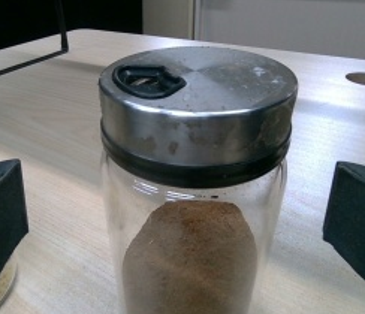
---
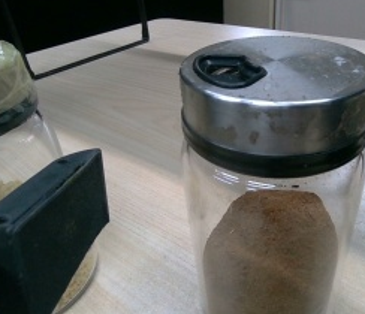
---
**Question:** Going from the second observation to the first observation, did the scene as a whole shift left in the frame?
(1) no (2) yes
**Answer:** (2) yes

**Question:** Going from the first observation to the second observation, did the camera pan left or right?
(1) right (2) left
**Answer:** (2) left

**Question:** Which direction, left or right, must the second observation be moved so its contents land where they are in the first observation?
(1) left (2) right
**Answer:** (1) left

